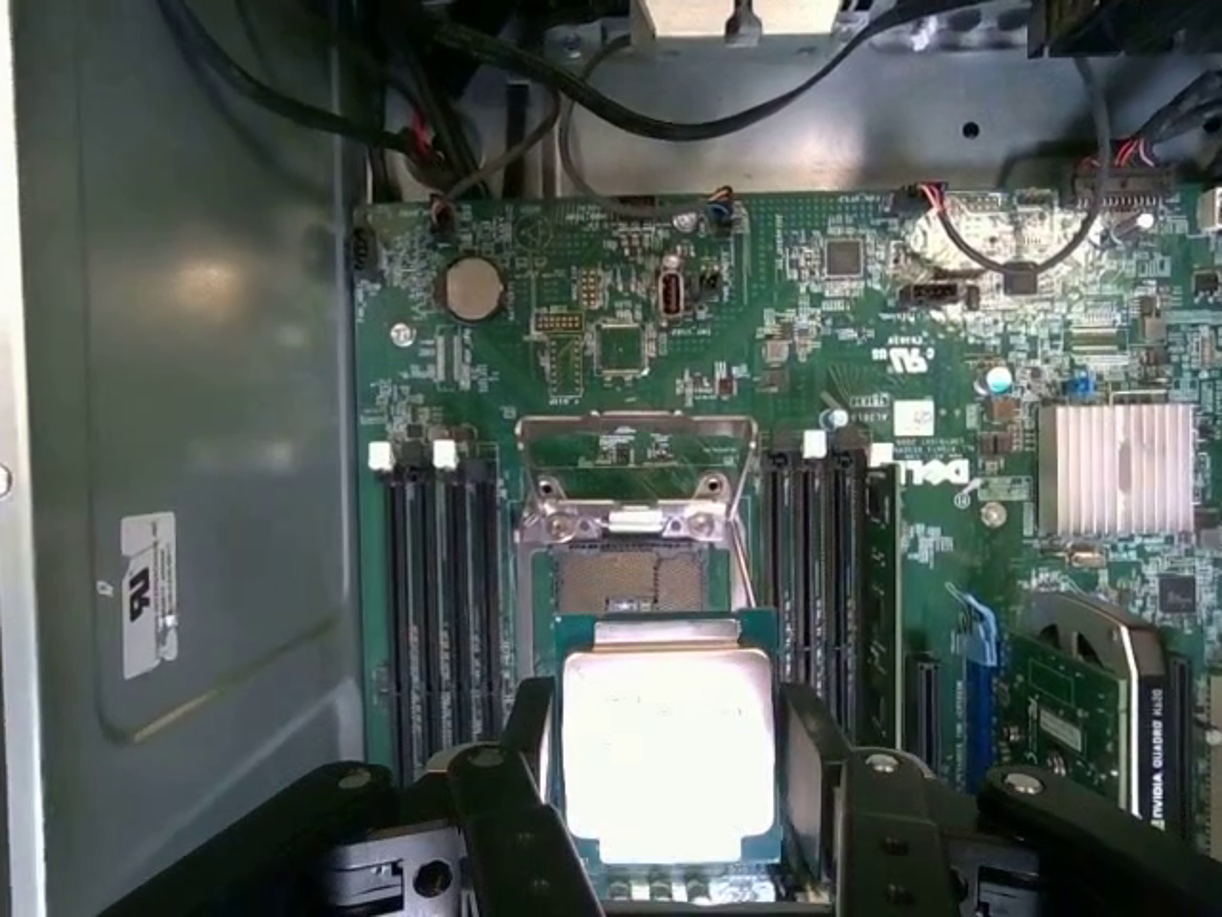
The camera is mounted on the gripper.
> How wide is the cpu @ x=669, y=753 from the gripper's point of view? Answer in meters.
0.038 m.
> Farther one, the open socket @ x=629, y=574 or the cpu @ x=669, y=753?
The open socket.
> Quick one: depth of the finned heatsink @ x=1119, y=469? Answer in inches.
9.4 in.
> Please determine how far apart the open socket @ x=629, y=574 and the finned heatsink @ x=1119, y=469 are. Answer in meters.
0.161 m.
